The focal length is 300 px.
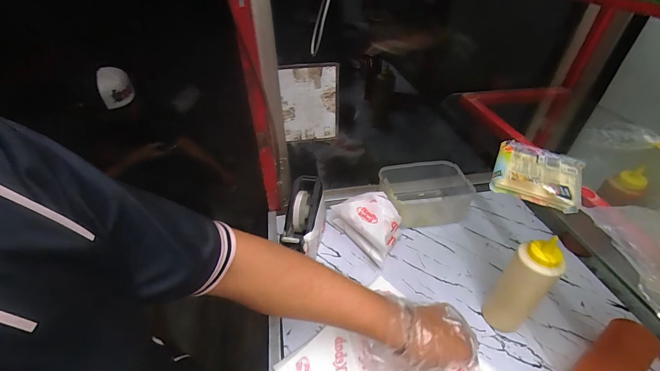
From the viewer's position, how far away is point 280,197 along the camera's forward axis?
2.310ft

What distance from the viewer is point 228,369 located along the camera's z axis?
1290 millimetres

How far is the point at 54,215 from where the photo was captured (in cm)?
20.7

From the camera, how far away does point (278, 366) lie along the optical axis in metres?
0.46

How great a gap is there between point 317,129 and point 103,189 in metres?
0.41

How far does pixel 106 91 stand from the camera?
1.10m

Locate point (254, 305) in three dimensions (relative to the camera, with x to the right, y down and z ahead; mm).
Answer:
(-96, 153, 381)

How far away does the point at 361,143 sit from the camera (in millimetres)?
776

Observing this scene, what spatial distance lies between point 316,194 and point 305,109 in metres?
0.17

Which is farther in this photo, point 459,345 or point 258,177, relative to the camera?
point 258,177

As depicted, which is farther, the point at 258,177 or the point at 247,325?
the point at 258,177

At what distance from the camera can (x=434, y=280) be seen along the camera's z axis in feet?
1.88

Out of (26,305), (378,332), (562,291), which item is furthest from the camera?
(562,291)

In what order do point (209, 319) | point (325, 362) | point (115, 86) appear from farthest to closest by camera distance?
point (209, 319), point (115, 86), point (325, 362)

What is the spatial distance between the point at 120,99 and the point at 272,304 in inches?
45.02

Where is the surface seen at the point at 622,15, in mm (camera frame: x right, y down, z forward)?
(515, -299, 526)

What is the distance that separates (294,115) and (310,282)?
334 millimetres

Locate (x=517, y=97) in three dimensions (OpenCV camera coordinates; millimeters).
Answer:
(382, -180, 610)

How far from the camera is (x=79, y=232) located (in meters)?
0.22

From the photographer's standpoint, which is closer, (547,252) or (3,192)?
(3,192)

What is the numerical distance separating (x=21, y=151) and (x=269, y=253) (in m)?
0.25

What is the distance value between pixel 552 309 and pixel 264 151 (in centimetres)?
60.5

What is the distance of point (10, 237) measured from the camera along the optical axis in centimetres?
18.5
